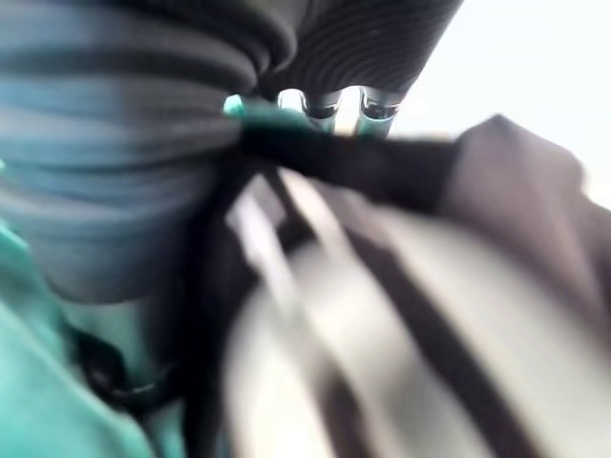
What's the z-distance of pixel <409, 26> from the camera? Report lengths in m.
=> 0.066 m.
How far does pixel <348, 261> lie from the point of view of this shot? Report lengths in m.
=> 0.062 m.
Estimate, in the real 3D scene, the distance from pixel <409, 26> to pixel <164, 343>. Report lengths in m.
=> 0.087 m.
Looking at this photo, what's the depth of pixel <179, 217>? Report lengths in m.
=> 0.061 m.
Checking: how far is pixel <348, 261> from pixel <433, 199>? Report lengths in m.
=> 0.021 m.
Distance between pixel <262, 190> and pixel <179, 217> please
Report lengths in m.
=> 0.018 m.
